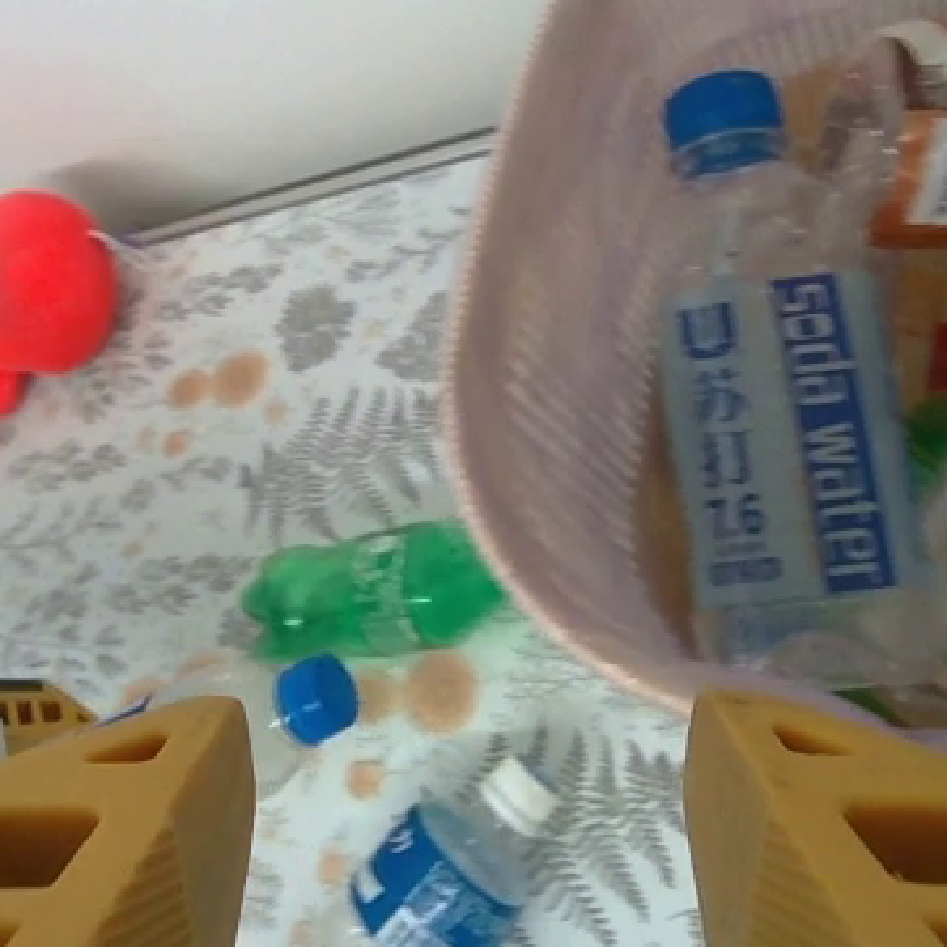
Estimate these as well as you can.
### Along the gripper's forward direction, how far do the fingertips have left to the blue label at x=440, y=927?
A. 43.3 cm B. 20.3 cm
B

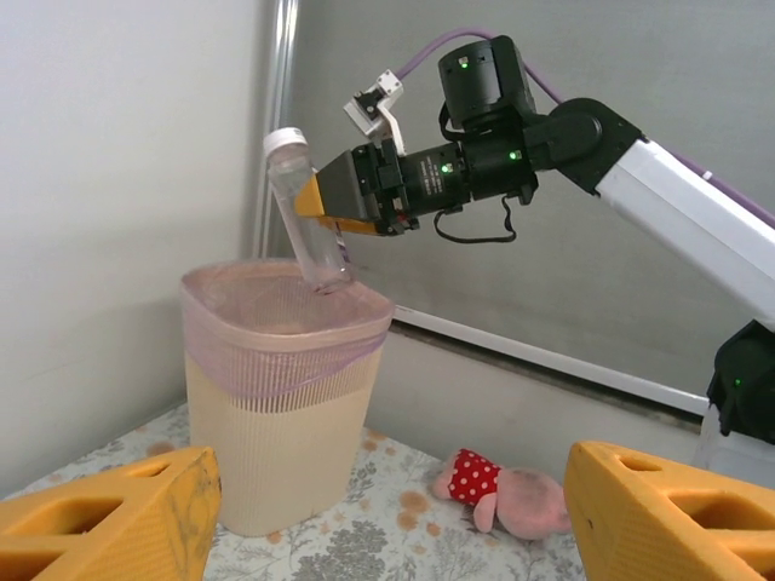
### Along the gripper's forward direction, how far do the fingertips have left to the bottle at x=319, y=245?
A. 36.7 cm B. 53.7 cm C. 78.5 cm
A

